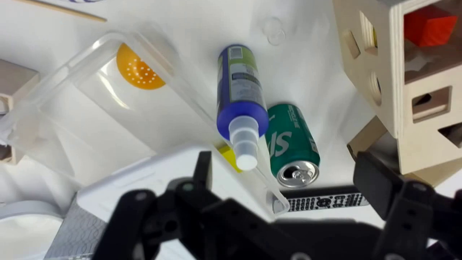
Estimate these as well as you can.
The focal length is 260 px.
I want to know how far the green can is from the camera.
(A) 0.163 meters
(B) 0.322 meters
B
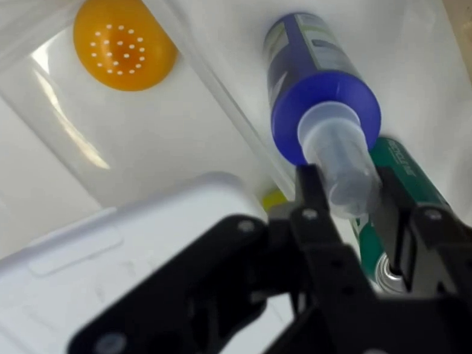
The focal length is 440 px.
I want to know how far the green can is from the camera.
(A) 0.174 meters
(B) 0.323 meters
B
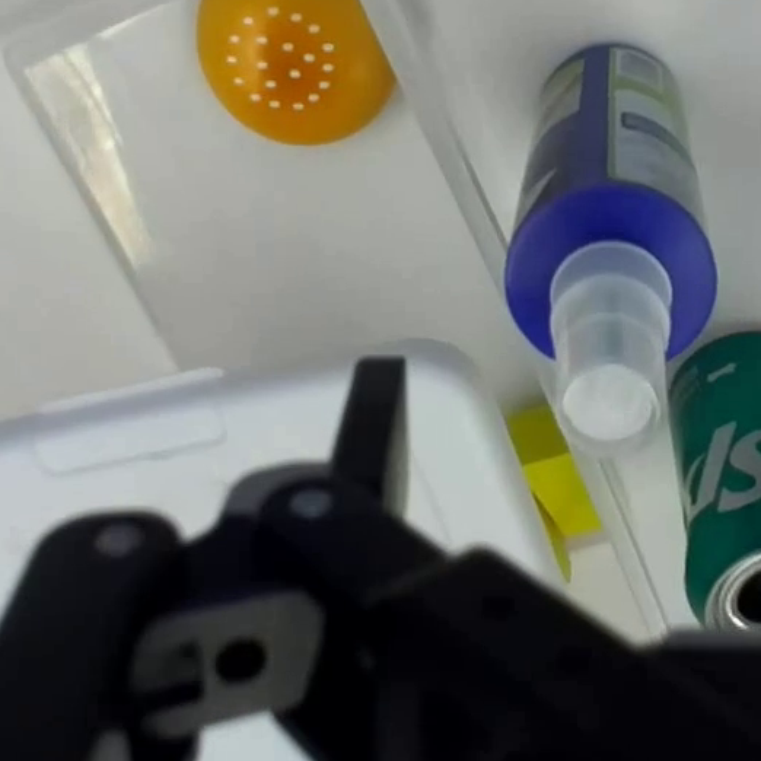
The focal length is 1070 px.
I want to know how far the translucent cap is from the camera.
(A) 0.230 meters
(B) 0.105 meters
A
